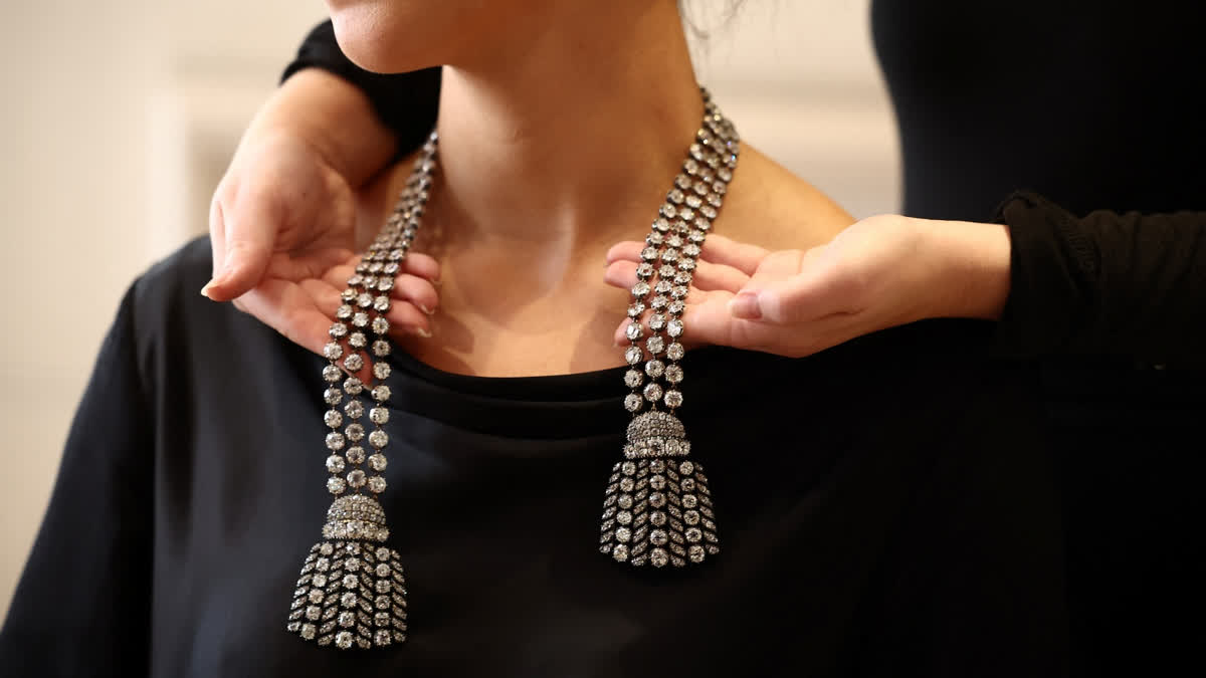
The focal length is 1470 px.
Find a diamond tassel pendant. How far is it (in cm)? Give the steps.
Pixel: (657, 498)
Opposite edges: (653, 410), (662, 566)
Apparent size = √((662 − 653)² + (566 − 410)²) = 156 px
True size ≈ 6.6 cm
Depth = focal length × true size / apparent size = 1470 × 6.6 / 156 = 62.2 cm
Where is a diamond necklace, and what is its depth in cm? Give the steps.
Pixel: (634, 484)
Opposite edges: (291, 605), (736, 166)
Apparent size = √((736 − 291)² + (605 − 166)²) = 625 px
True size ≈ 27.0 cm
Depth = focal length × true size / apparent size = 1470 × 27.0 / 625 = 63.5 cm
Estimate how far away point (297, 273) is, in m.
0.696
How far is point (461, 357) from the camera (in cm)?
69.1
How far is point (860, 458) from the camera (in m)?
0.638
